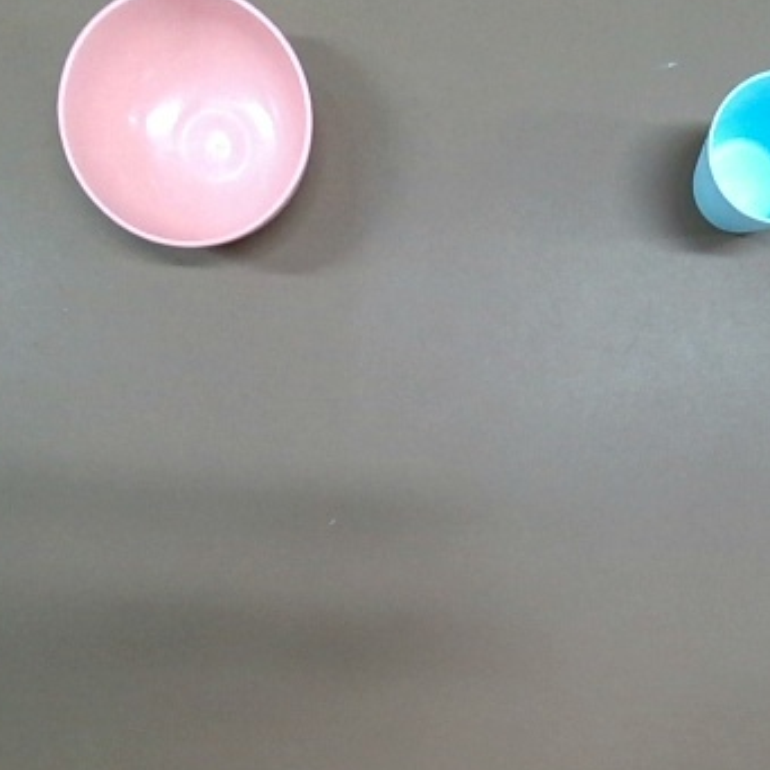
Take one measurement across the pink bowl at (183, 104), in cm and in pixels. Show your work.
Physical span ≈ 13.5 cm
Opposite edges: (59, 114), (311, 114)
Apparent span = 311 − 59 = 252 px
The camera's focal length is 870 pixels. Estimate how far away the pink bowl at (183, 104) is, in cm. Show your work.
Depth = focal length × physical span / apparent span = 870 × 13.5 / 252 = 46.6 cm
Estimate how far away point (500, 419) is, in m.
0.534
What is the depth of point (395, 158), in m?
0.514
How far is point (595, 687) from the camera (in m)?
0.556
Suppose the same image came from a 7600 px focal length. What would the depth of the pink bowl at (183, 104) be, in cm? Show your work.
Depth = focal length × physical span / apparent span = 7600 × 13.5 / 252 = 407.1 cm
